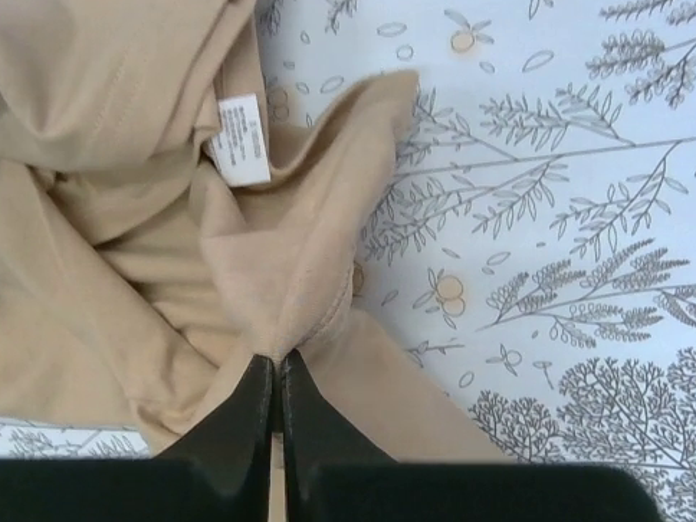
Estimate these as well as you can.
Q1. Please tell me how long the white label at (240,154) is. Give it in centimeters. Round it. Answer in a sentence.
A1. The maximum extent of the white label at (240,154) is roughly 3 centimeters.

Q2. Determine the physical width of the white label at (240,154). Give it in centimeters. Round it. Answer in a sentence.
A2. Measured across, the white label at (240,154) comes to 2 centimeters.

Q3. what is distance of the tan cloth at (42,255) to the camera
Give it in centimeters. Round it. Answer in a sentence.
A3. The distance from the camera to the tan cloth at (42,255) is 24 centimeters.

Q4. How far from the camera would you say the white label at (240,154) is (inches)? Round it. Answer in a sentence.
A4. The camera is separated from the white label at (240,154) by 8 inches.

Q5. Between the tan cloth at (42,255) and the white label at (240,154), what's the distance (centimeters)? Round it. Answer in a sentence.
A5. Between the tan cloth at (42,255) and the white label at (240,154), the distance is 10 centimeters.

